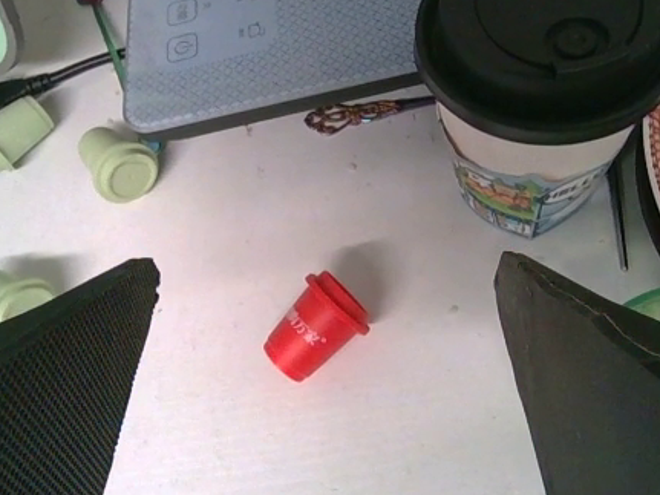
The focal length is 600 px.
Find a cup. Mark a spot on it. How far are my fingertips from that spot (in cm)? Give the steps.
Where the fingertips would meet: pixel (303, 274), depth ≈ 14.9 cm
Cup: pixel (326, 316), depth ≈ 25.5 cm
Ahead = object depth - fingertip depth = 25.5 - 14.9 = 10.6 cm
Right of the fingertips ≈ 0.6 cm
Down from the fingertips ≈ 3.1 cm
Total distance = √(ahead² + right² + down²) = √(10.6² + 0.6² + 3.1²) = 11.1 cm
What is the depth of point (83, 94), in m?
0.384
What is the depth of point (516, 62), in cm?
18.2
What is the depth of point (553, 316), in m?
0.112
